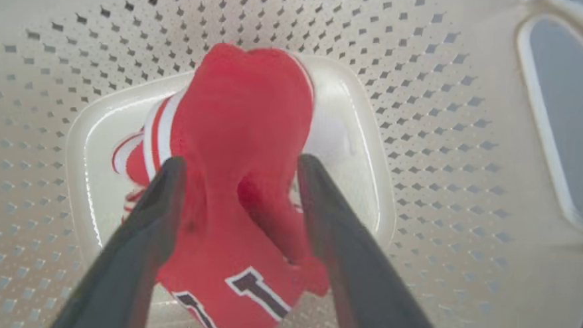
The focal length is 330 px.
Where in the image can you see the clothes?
[244, 115]

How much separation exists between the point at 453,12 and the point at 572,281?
0.494 feet

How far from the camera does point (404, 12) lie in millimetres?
208

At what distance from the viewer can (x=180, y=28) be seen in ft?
0.632

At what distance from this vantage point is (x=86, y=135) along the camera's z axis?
0.243 meters

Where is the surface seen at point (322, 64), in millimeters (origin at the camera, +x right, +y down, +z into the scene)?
(25, -83, 276)

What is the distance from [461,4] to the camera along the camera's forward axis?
7.38 inches

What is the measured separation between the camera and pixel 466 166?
0.229 metres

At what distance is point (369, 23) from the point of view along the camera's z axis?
8.80 inches

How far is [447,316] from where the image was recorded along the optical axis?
0.219 meters

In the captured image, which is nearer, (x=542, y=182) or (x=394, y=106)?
(x=542, y=182)

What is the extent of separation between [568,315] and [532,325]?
0.057ft

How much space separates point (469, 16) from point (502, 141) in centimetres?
7.4

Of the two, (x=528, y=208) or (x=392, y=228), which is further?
(x=392, y=228)

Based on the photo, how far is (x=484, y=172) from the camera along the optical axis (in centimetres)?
21.7

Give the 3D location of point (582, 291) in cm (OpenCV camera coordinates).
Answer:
(13.6, 6.0, 16.8)

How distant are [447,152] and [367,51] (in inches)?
3.63
